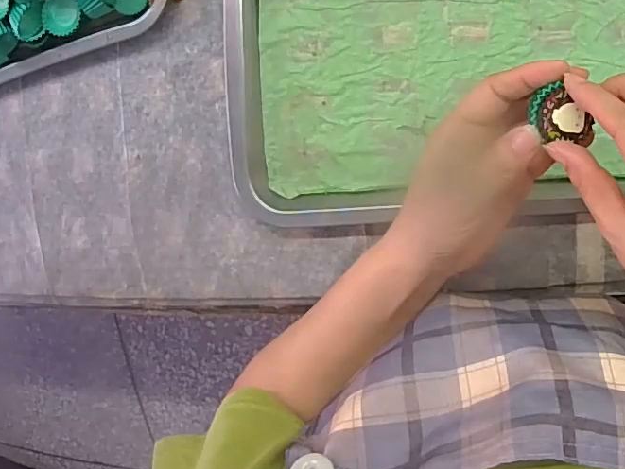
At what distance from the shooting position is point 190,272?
447mm

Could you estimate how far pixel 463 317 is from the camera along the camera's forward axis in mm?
318

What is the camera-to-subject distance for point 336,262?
1.361ft

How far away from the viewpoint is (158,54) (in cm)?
41.6

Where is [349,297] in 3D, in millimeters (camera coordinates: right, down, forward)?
(22, 38, 352)

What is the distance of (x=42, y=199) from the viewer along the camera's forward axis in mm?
472

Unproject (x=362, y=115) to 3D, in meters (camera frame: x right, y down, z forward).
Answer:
(0.032, -0.078, 0.383)

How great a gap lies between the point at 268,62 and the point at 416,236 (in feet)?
0.555

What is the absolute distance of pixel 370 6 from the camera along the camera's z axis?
0.366 metres

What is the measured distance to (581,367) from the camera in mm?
258

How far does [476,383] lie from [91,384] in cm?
141.5

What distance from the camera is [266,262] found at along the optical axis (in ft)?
1.404

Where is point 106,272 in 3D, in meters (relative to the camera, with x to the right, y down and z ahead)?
(-0.176, 0.033, 0.469)

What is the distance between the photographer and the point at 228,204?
0.427 metres
